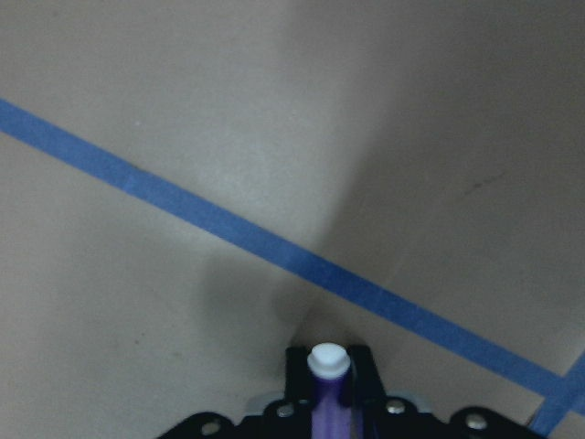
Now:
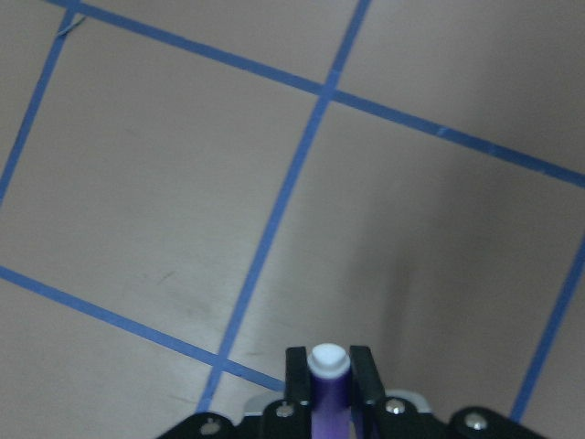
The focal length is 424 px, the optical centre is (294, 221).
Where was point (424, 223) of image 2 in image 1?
out of view
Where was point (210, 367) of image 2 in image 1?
[533, 399]
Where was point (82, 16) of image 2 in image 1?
out of view
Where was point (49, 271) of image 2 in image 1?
[146, 132]
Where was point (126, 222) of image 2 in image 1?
[389, 12]
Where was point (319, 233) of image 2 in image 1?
out of view
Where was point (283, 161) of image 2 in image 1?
out of view
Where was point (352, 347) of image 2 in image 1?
on the gripper
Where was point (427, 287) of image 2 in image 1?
out of view
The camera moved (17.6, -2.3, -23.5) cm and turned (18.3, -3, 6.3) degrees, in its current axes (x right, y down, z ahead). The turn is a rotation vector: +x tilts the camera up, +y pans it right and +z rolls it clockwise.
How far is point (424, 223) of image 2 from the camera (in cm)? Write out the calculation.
Match in image 1: out of view, so can't triangulate
Depth by eye ≈ 34.6 cm
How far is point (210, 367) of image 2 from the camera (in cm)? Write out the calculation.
Match in image 1: (533, 399)
Lens distortion: small
Without the rotation = (533, 399) rotated by (-18.3, 3, -6.3) degrees = (651, 562)
Shift in x = 651 - 210 = 441 px
Pixels from centre = 651 - 294 = 357 px
Depth = (focal length × move right - pixels from centre × move ahead) / shift = (424 × 17.6 - 357 × (-23.5)) / 441 = (7462.4 - (-8389.5)) / 441 = 15851.9 / 441 = 35.9 cm
